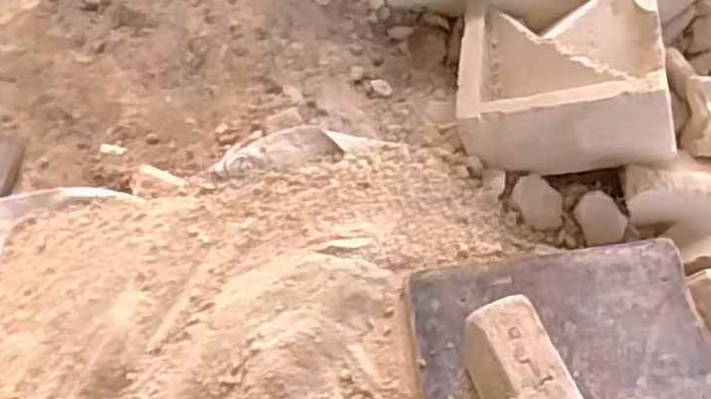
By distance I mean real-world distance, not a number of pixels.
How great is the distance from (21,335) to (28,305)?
0.03m

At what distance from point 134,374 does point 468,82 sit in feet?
1.35

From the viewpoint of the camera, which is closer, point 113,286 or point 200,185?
point 113,286

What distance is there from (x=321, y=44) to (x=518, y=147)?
276mm

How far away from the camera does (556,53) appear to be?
2.456ft

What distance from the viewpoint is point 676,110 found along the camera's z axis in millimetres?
792

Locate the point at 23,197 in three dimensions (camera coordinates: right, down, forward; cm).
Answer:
(-32.8, -0.2, 80.2)

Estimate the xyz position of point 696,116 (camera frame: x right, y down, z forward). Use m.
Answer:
(0.345, -0.084, 0.753)

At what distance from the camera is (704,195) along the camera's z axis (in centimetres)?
69.1

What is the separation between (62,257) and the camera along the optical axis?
29.61 inches

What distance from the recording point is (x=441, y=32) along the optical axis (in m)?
0.89

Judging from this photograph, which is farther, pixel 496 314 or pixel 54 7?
pixel 54 7

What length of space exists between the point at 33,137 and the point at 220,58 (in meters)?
0.21

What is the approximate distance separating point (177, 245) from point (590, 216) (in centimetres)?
38.8

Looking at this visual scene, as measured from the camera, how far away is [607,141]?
722 millimetres

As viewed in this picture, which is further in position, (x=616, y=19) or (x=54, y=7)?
(x=54, y=7)

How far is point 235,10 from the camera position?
36.51 inches

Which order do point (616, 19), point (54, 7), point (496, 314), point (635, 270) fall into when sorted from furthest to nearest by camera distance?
point (54, 7)
point (616, 19)
point (635, 270)
point (496, 314)

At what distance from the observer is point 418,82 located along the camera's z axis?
857mm

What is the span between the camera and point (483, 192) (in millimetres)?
750

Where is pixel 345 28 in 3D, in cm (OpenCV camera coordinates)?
(-0.9, -19.7, 89.2)

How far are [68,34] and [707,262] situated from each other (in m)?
0.73

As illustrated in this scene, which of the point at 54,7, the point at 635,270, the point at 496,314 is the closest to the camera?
the point at 496,314
